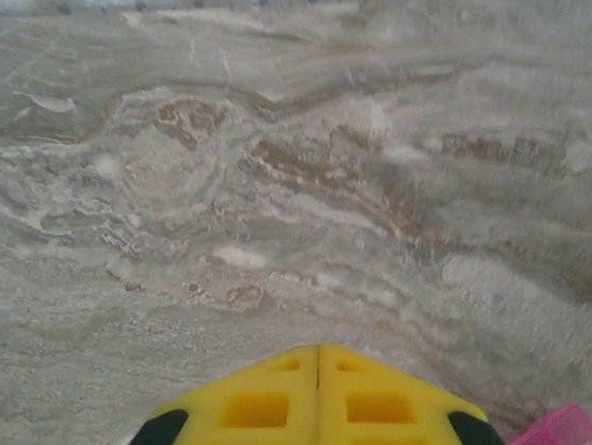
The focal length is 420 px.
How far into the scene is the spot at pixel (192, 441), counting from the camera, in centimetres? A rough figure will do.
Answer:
6 centimetres
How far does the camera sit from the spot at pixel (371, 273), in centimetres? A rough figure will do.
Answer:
27 centimetres
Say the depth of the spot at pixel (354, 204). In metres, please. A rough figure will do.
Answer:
0.30 metres
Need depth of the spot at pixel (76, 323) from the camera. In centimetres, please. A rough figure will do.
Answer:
23 centimetres
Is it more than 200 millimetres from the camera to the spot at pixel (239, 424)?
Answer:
no
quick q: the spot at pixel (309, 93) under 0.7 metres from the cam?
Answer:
yes
